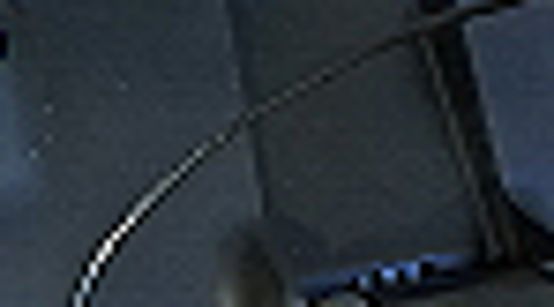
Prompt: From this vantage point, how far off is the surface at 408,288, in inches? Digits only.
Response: 15.3

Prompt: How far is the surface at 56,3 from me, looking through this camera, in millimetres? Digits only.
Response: 452

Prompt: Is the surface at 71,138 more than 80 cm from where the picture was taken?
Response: No.

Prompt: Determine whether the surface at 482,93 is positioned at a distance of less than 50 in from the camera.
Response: Yes.

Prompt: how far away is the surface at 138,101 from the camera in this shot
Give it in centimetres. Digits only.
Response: 44.6

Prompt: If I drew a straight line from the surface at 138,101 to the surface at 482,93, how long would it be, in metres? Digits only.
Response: 0.266

